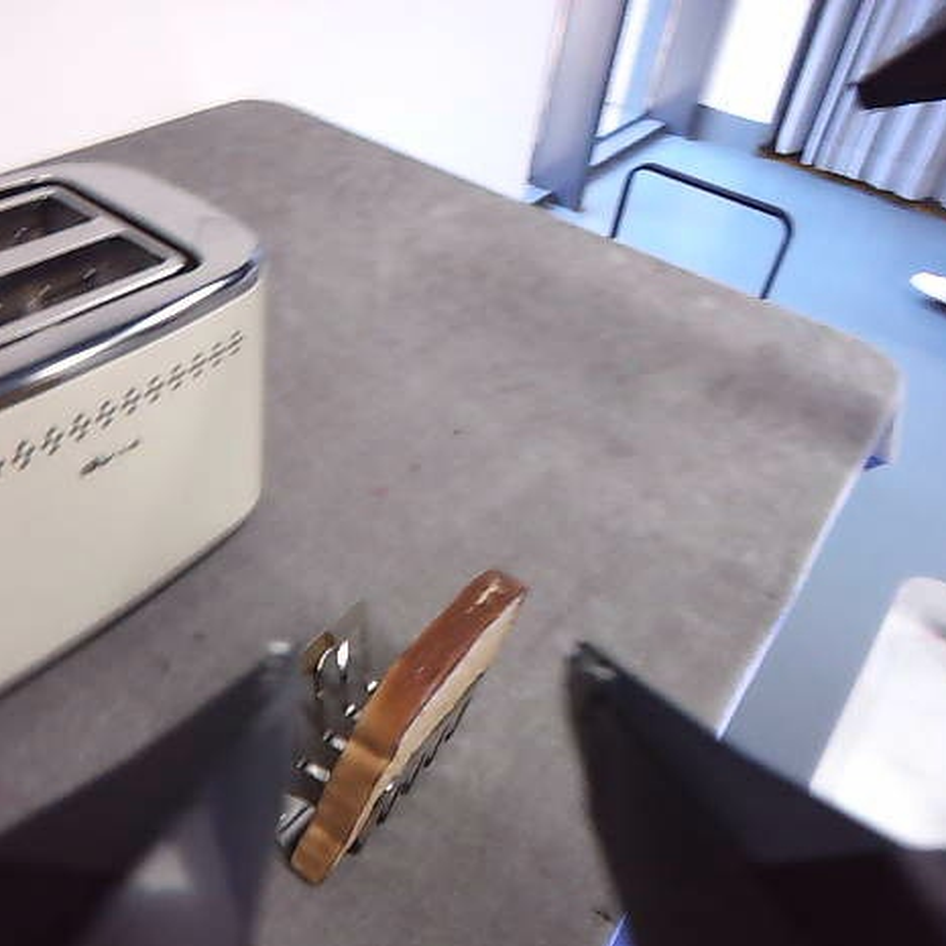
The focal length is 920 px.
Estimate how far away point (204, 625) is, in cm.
50.6
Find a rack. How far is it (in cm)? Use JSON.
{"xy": [322, 692], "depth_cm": 48.1}
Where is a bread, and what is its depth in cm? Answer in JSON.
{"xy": [416, 704], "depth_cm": 31.9}
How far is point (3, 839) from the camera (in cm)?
8.1
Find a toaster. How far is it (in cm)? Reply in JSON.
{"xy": [17, 446], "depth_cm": 37.1}
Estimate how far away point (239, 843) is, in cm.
10.2
